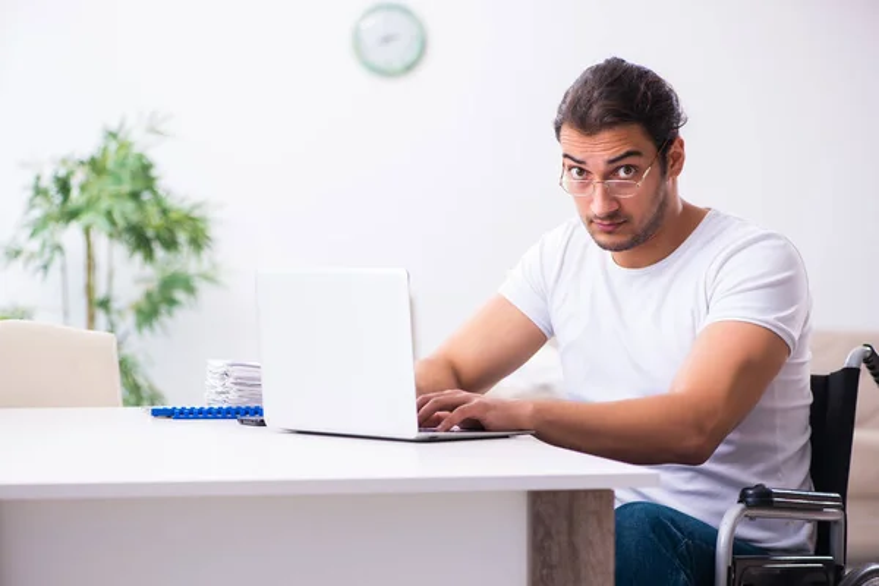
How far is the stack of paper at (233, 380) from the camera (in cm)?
265.2
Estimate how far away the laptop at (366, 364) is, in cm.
217.9
